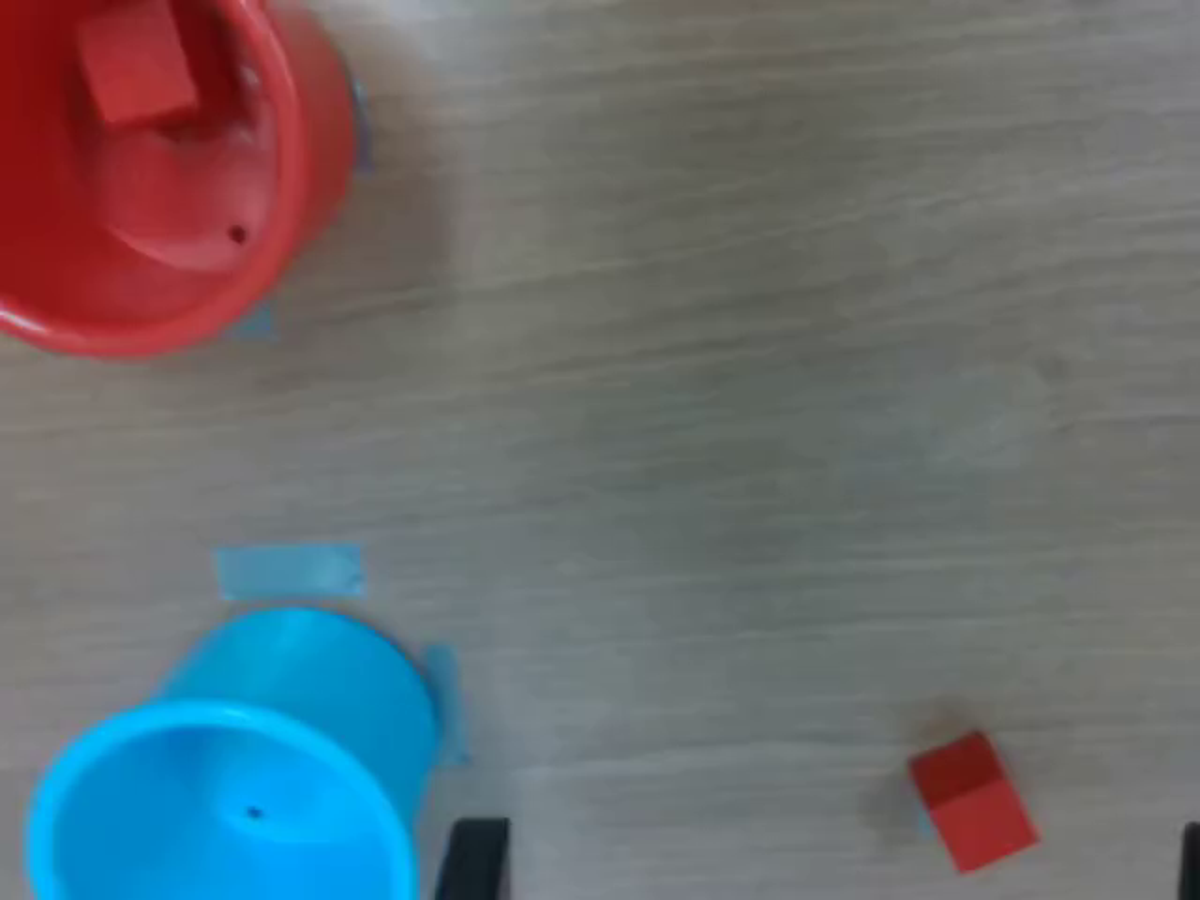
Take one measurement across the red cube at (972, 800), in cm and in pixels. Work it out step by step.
Real span ≈ 2.5 cm
Opposite edges: (931, 820), (1010, 784)
Span in the image = sqrt((1010 - 931)^2 + (820 - 784)^2) = 87 px
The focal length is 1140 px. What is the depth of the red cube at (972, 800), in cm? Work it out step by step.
Depth = focal length * real span / span in the image = 1140 * 2.5 / 87 = 32.8 cm
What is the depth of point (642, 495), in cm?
33.5
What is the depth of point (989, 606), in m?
0.34
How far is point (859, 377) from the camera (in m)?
0.32
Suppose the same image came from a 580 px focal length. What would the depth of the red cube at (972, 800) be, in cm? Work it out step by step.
Depth = focal length * real span / span in the image = 580 * 2.5 / 87 = 16.7 cm
